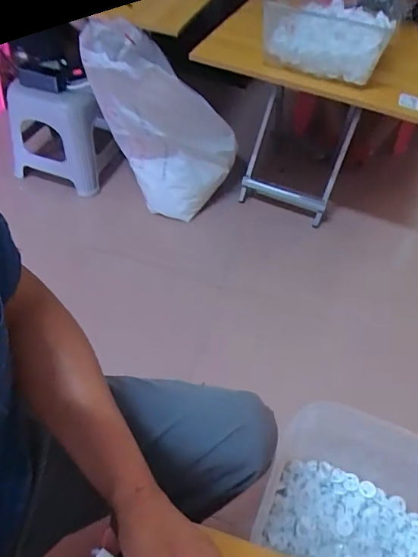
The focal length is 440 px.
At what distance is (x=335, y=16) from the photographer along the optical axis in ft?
2.996

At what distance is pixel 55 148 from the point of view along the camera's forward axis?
4.874 ft

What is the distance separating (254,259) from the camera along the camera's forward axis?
1630 mm

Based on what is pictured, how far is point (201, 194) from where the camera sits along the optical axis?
131.7cm

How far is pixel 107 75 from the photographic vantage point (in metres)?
1.051

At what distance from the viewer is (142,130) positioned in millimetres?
1197

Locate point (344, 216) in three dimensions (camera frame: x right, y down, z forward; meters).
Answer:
(0.471, -0.217, 1.532)

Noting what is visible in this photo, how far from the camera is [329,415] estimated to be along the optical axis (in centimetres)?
102.0

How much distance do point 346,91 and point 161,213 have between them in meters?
0.673

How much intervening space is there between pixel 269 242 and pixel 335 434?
759mm

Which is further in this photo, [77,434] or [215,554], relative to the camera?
[77,434]

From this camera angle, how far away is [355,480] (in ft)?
2.994

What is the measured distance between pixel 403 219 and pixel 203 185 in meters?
0.716

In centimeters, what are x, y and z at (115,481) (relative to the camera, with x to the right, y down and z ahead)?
(-8.3, 18.1, 39.3)

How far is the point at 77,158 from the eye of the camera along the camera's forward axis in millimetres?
1368

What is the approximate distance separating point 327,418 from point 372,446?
0.362 ft

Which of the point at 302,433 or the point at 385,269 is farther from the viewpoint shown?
the point at 385,269

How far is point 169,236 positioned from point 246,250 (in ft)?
0.989

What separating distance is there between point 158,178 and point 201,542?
3.743ft

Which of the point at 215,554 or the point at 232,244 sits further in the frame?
the point at 232,244

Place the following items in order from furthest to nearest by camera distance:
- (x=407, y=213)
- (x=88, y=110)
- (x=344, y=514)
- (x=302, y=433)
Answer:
(x=407, y=213), (x=88, y=110), (x=302, y=433), (x=344, y=514)

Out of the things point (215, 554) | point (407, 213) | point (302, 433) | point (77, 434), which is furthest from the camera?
point (407, 213)

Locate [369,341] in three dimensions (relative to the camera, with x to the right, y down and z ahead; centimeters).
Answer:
(51.7, 20.3, 141.9)
